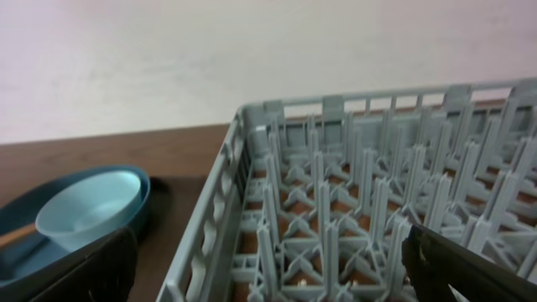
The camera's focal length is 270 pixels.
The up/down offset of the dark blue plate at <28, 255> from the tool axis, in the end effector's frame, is 187 millimetres down.
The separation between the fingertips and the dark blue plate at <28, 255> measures 392 millimetres.
